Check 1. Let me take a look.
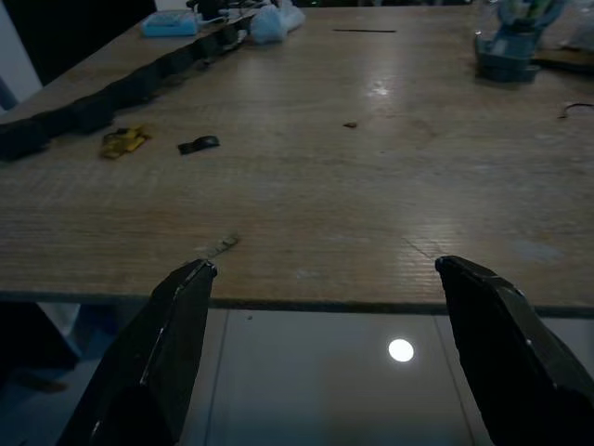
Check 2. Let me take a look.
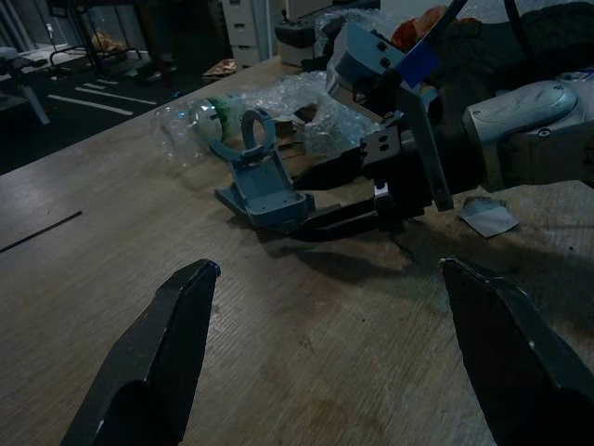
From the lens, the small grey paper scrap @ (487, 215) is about 0.311 m away.
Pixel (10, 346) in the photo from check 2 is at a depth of 0.247 m.
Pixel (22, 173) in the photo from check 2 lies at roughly 0.451 m from the camera.
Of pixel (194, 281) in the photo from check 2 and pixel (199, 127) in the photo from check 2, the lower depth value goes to pixel (194, 281) in the photo from check 2.
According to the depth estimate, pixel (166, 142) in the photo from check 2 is 0.438 m from the camera.
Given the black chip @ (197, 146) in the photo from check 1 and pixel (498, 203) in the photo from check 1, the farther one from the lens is the black chip @ (197, 146) in the photo from check 1.
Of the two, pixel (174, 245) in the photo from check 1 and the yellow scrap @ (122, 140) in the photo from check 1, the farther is the yellow scrap @ (122, 140) in the photo from check 1.
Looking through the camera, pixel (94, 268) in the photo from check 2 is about 0.303 m away.
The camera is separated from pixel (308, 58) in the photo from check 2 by 0.681 m.
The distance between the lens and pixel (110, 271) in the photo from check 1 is 0.229 m.
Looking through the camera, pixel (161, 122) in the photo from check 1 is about 0.383 m away.
